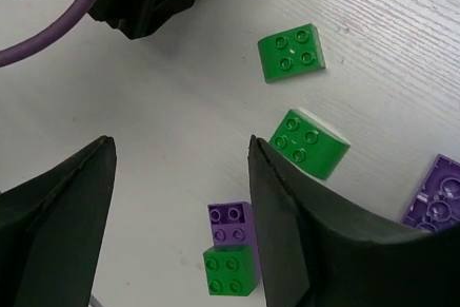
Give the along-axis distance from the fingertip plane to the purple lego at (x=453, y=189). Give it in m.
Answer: 0.035 meters.
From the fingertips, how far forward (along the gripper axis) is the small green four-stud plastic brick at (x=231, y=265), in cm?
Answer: 1.5 centimeters.
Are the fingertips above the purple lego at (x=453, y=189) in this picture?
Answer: Yes.
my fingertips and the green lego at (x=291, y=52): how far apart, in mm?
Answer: 172 millimeters.
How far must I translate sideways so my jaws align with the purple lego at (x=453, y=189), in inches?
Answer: 6.3 inches right.
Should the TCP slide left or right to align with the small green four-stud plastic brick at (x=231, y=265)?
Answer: Right.
